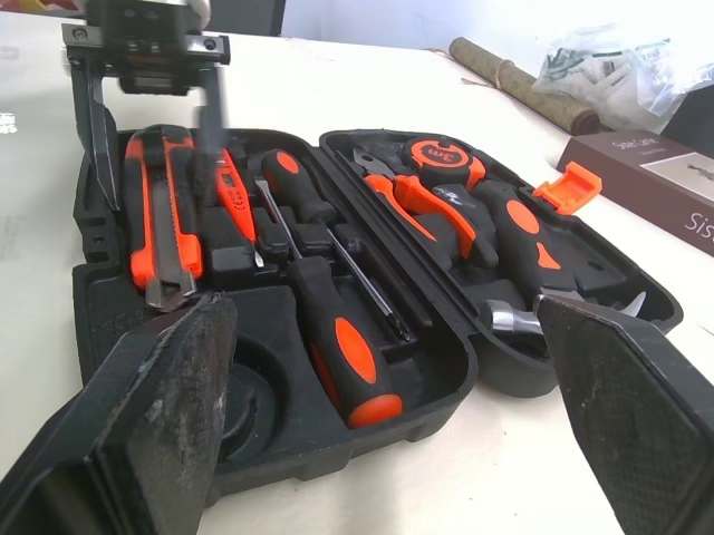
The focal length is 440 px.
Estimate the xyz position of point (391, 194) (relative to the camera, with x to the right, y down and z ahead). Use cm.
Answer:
(2.3, -4.8, 29.5)

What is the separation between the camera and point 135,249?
0.200m

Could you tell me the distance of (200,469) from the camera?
0.236 feet

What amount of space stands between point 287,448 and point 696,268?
0.392 metres

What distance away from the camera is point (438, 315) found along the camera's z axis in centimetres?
20.2

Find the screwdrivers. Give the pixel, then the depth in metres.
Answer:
[335, 323], 0.187 metres

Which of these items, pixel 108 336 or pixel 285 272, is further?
pixel 285 272

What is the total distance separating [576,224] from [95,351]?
296 mm

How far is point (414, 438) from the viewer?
175 mm

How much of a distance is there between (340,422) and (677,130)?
1.892 ft

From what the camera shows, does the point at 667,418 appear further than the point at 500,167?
No

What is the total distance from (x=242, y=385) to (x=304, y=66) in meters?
0.551

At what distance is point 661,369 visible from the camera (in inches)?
2.48

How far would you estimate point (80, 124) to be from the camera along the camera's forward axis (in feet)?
0.712

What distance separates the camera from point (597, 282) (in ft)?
0.859

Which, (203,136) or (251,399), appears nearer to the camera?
(251,399)

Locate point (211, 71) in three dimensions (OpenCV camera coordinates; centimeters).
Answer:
(-8.1, -10.8, 24.4)

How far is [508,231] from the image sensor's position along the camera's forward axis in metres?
0.278
